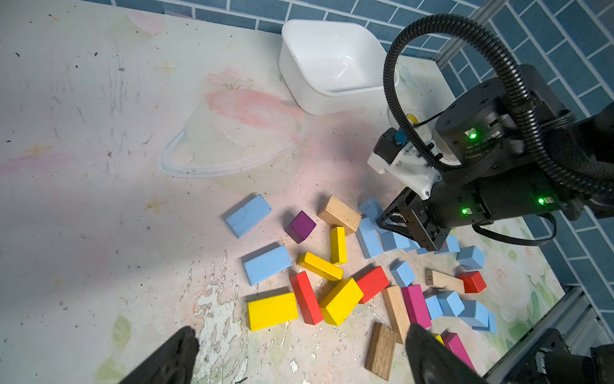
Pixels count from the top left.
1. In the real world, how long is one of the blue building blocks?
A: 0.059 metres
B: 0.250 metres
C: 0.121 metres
A
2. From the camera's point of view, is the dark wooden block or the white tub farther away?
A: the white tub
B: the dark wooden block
A
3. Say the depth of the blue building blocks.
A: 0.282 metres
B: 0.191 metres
A
